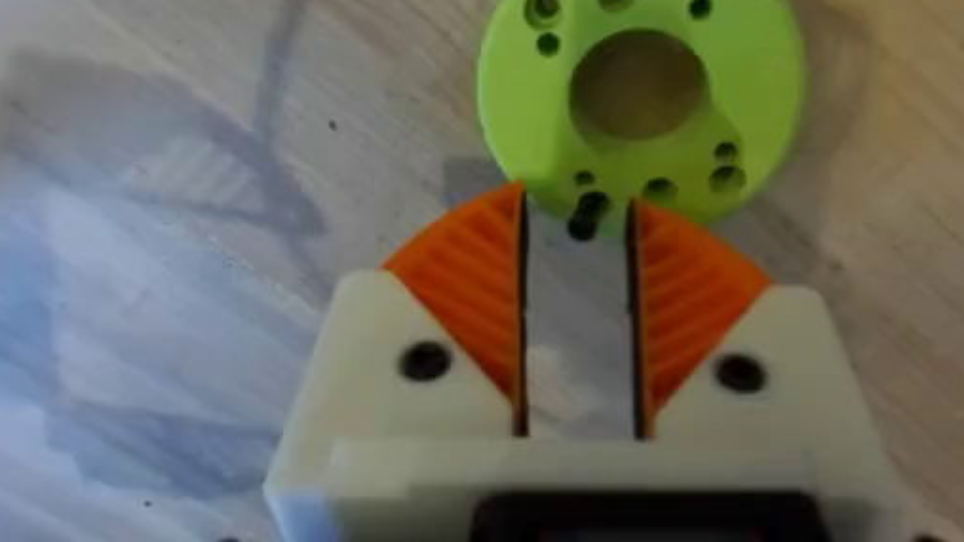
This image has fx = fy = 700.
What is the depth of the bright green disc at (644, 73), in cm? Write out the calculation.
Real size ≈ 8.7 cm
Endpoints: (475, 87), (805, 60)
Size in the image = √((805 − 475)² + (87 − 60)²) = 331 px
Distance from the camera = focal length × real size / size in the image = 700 × 8.7 / 331 = 18.4 cm
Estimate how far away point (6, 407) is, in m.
0.273
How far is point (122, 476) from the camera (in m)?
0.285
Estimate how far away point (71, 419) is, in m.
0.274
